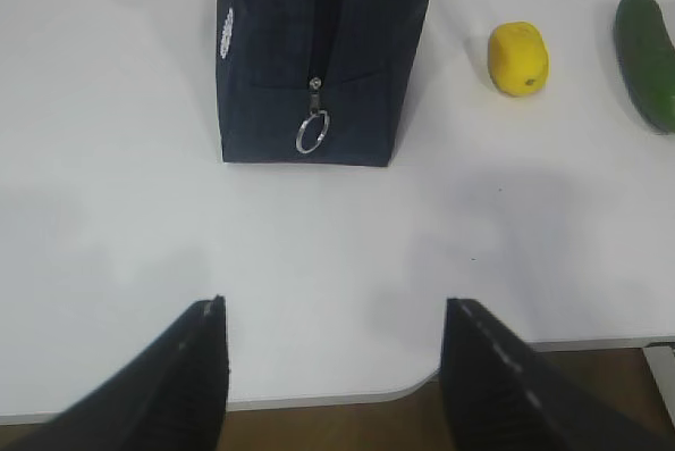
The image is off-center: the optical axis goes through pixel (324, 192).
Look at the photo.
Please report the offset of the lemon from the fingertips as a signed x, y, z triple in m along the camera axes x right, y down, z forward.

(0.159, -0.151, 0.347)

